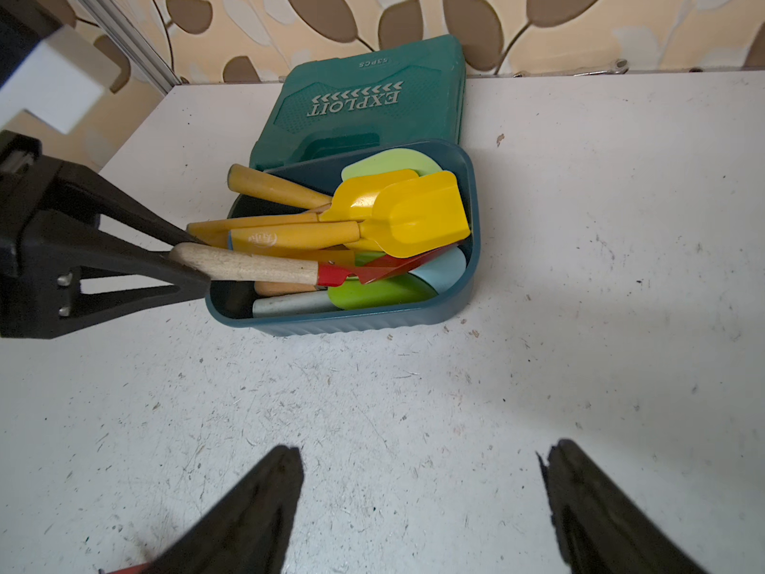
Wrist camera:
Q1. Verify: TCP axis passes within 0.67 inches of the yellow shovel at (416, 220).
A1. Yep

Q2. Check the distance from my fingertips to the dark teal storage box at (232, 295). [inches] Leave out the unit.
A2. 11

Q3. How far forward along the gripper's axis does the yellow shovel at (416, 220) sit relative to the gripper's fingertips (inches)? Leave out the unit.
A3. 8

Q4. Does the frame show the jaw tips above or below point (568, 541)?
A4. Above

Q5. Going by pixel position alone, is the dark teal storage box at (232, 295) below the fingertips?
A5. Nope

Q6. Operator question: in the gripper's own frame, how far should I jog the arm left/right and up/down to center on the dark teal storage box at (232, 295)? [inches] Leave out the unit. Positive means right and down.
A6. [-7, 2]

